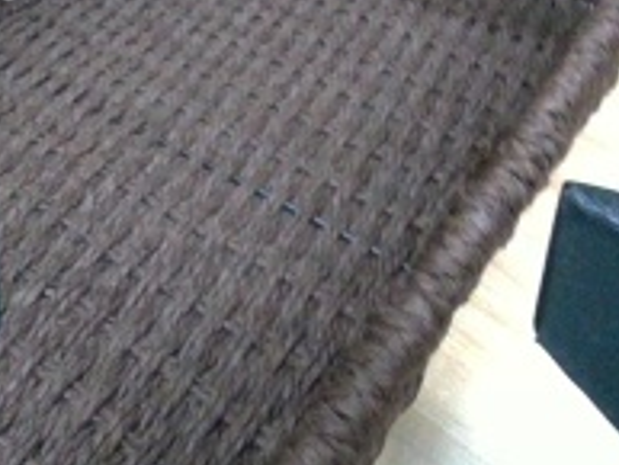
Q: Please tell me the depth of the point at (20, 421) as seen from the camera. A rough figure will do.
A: Roughly 20 cm
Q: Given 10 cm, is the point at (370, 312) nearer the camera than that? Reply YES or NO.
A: NO
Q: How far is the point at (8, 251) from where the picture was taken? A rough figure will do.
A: Roughly 24 cm
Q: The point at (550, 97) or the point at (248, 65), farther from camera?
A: The point at (248, 65)
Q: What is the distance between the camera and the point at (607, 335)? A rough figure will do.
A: Roughly 9 cm
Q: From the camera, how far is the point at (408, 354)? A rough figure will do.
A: Roughly 10 cm
